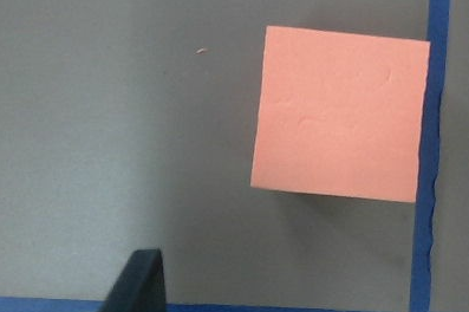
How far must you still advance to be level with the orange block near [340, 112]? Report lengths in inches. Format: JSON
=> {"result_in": 2.0}
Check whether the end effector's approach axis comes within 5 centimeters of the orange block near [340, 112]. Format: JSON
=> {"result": true}
